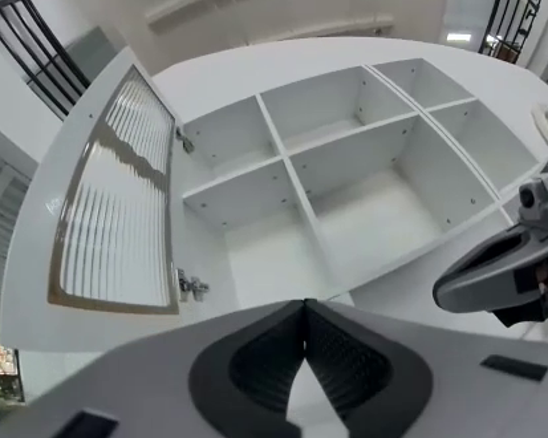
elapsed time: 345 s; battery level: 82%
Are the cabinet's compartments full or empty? The compartments in view are empty.
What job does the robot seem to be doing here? Opening or closing a cabinet door
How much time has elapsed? The elapsed time is 345 seconds.
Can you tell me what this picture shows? A gripper is in front of a white cabinet with empty compartments and a hinged door that has a ribbed, translucent panel.
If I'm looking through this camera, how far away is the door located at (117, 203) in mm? ~283 millimeters
